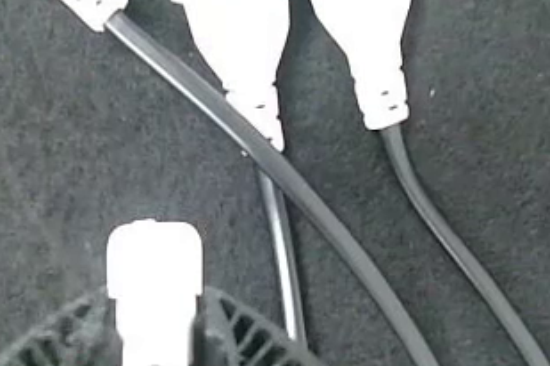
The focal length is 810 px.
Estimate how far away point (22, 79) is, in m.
0.17
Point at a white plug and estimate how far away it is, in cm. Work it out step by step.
Position in the image: (157, 295)
Edges: (114, 316), (196, 316)
Apparent size = 196 - 114 = 82 px
Real size ≈ 1.3 cm
Distance from the camera = focal length · real size / apparent size = 810 · 1.3 / 82 = 12.8 cm
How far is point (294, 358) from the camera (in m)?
0.11
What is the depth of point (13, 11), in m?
0.17
